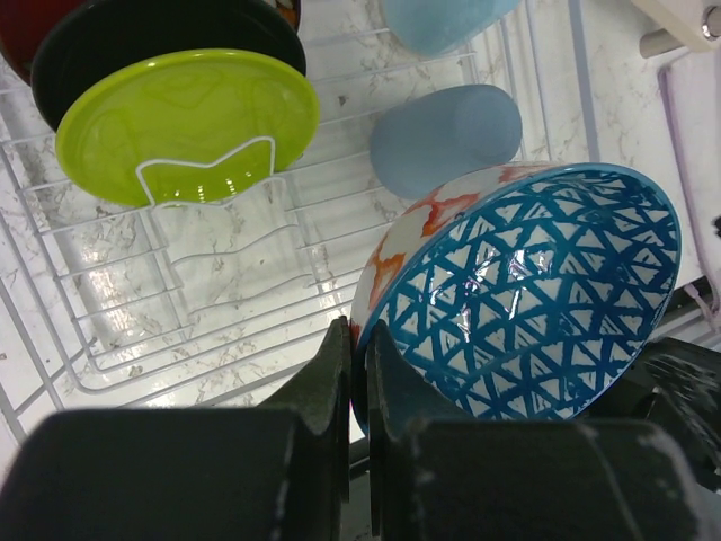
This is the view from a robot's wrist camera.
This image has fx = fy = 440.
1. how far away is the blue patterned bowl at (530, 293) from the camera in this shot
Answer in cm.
18.8
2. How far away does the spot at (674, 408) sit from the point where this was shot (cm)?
40.8
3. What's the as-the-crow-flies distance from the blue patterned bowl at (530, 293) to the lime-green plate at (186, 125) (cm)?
19.7
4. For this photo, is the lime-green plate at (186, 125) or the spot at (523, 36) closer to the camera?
lime-green plate at (186, 125)
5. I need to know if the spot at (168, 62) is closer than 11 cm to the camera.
nope
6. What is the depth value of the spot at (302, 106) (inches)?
10.5
